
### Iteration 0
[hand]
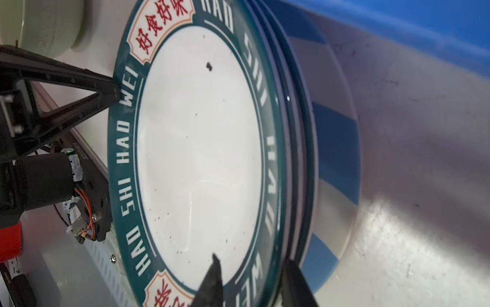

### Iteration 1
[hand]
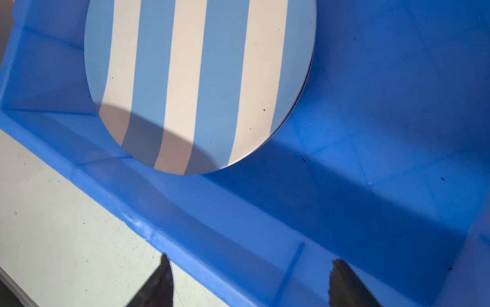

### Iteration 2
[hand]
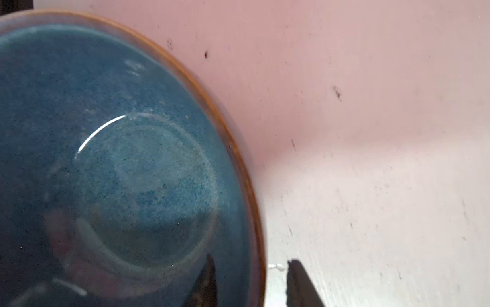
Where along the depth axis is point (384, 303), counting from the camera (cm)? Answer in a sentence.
The range from the camera to point (384, 303) is 14.1 centimetres.
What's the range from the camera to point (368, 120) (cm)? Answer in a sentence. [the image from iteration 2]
Along the camera's viewing axis, point (368, 120) is 13.0 centimetres out.
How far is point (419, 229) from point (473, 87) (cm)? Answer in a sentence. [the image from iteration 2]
In the real scene, point (419, 229) and point (473, 87) are separated by 6.7 centimetres, point to point.
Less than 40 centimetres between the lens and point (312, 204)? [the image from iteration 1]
Yes.
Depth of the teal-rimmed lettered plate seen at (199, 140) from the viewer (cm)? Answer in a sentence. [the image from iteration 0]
Along the camera's viewing axis, the teal-rimmed lettered plate seen at (199, 140) is 17.5 centimetres out.
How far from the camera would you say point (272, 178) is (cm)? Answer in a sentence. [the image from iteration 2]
The distance from the camera to point (272, 178) comes out to 14.3 centimetres.
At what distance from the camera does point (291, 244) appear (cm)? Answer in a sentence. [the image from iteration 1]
Relative to the camera, point (291, 244) sits at a depth of 20.2 centimetres.
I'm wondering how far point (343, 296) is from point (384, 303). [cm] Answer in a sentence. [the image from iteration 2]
The distance of point (384, 303) from point (343, 296) is about 1.9 centimetres.
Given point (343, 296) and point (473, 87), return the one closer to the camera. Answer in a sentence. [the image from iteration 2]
Of point (343, 296) and point (473, 87), the one in front from the camera's view is point (473, 87).
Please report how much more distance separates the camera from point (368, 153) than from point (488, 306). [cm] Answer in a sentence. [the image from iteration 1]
The depth of point (368, 153) exceeds that of point (488, 306) by 5.8 centimetres.
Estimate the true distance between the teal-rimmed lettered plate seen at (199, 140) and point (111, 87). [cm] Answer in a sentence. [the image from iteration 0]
The vector from the teal-rimmed lettered plate seen at (199, 140) to point (111, 87) has a length of 9.5 centimetres.
